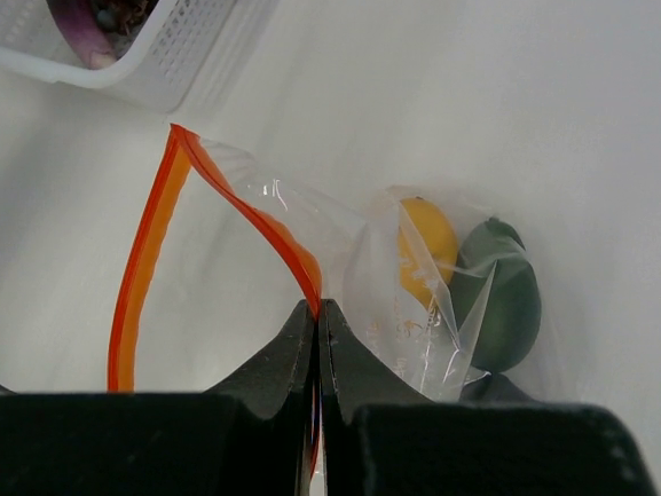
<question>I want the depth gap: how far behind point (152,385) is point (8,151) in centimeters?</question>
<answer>10.1</answer>
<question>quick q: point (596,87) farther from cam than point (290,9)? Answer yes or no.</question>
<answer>No</answer>
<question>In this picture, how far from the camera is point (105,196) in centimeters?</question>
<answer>41.7</answer>
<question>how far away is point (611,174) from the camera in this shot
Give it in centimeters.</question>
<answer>32.8</answer>
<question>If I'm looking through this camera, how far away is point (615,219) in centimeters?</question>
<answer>31.9</answer>
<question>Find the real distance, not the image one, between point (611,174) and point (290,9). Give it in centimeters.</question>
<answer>32.2</answer>
